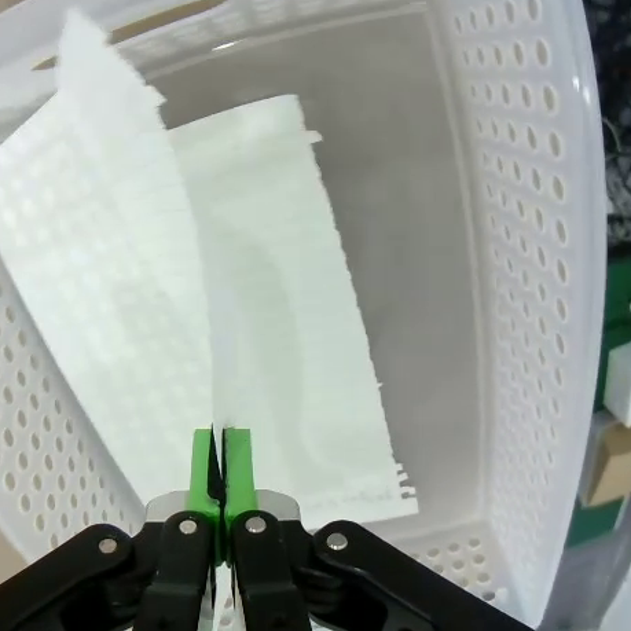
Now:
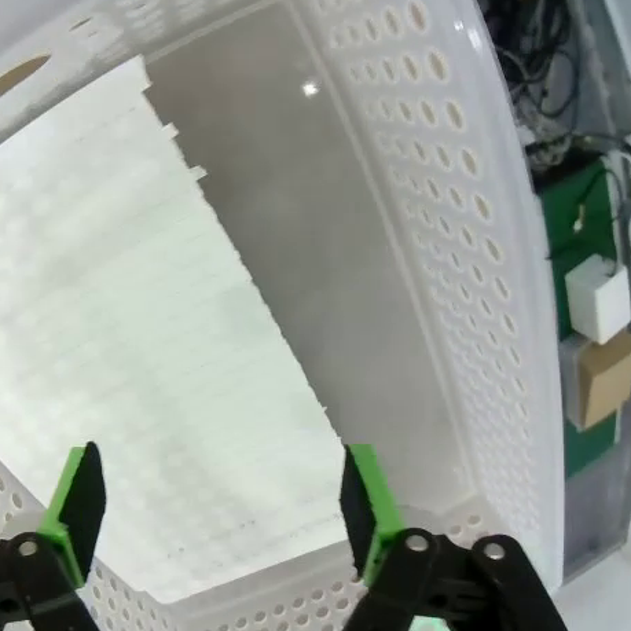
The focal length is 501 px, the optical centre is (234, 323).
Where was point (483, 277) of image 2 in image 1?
[546, 297]
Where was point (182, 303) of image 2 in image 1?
[269, 257]
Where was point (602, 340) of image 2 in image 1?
[629, 423]
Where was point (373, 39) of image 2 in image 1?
[497, 64]
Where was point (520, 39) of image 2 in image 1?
[621, 110]
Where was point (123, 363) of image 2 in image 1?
[198, 300]
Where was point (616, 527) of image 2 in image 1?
[591, 613]
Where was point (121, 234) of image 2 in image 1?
[231, 180]
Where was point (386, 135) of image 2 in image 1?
[489, 153]
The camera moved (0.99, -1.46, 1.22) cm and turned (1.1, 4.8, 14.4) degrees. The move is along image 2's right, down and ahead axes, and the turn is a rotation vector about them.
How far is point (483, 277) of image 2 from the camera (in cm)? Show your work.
Same point in image 1: (546, 297)
Lens distortion: too large to triangulate
Depth ≈ 13.0 cm
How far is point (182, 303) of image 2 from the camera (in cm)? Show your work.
Same point in image 1: (269, 257)
Lens distortion: small
Without the rotation = (269, 257) rotated by (-1.1, -4.8, -14.4) degrees = (211, 265)
Parallax in y = 265 − 303 = -38 px
Pixels from centre = 265 − 323 = -58 px
Depth = (focal length × move down − pixels from centre × move ahead) / parallax = (501 × (-1.46) − (-58) × 1.22) / (-38) = (-731.46 − (-70.76)) / (-38) = -660.7 / (-38) = 17.4 cm
